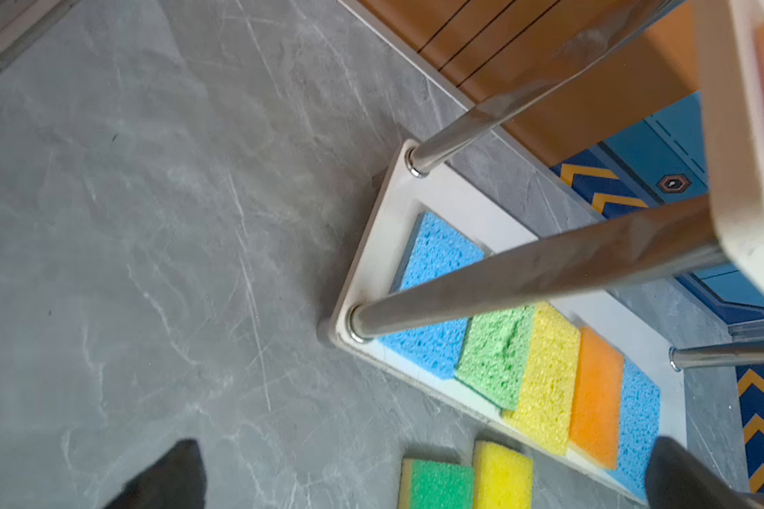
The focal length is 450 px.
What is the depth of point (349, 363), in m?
0.410
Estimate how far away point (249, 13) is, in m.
0.458
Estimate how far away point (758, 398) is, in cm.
87.7
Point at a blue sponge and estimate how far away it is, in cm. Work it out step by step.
Location: (639, 402)
Endpoints: (629, 488), (645, 375)
Size in pixels = √((645 − 629)² + (488 − 375)²) = 114 px
True size ≈ 11.9 cm
Depth = focal length × true size / size in pixels = 450 × 11.9 / 114 = 47.0 cm
